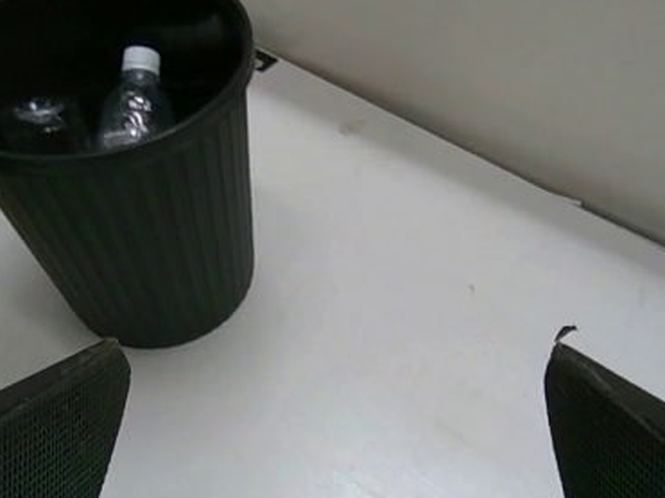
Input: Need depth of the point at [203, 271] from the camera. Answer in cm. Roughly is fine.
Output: 60cm.
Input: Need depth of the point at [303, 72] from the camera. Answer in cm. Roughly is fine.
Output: 92cm.
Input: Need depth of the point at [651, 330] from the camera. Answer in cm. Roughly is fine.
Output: 67cm.
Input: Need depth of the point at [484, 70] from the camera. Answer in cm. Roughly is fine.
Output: 75cm.
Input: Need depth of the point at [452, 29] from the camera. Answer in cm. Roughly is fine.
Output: 74cm.
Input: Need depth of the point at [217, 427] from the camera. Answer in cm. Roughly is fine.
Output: 61cm.
